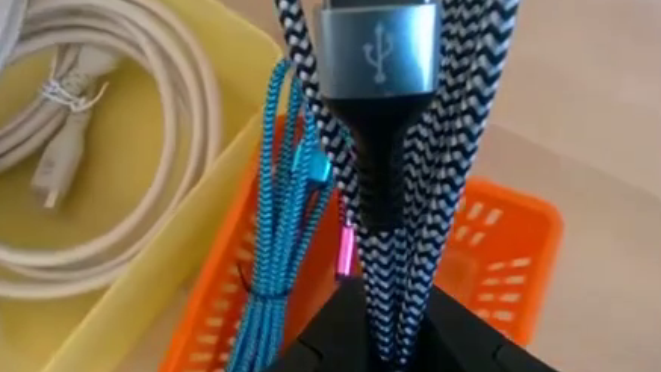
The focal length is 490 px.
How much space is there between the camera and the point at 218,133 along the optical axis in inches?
8.15

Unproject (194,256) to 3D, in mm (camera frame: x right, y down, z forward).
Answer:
(-59, 31, 213)

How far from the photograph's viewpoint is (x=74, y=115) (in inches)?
9.73

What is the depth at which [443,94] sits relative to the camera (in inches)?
2.86

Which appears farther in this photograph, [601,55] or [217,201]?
[601,55]

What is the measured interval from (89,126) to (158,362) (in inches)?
4.84

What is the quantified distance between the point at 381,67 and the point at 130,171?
0.681ft

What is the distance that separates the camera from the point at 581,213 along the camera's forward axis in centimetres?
22.3

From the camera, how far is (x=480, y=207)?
182 mm

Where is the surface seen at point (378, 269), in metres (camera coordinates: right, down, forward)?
(0.008, 0.013, 0.078)

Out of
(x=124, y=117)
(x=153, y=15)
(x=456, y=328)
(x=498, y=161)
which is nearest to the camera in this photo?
(x=456, y=328)

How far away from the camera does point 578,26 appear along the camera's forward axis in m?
0.247

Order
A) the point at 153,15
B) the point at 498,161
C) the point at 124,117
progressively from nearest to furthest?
the point at 153,15 < the point at 498,161 < the point at 124,117

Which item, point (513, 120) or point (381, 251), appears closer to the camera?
point (381, 251)

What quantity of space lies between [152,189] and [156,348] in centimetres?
7.6

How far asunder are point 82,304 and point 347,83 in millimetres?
212

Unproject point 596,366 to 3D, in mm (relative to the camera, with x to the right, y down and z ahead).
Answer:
(116, 78, 205)

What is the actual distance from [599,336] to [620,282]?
1.04 inches

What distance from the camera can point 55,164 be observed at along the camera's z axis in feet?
0.787

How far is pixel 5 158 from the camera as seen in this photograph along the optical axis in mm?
239

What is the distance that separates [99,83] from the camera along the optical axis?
25.6 centimetres

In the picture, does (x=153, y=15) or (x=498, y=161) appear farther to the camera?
(x=498, y=161)
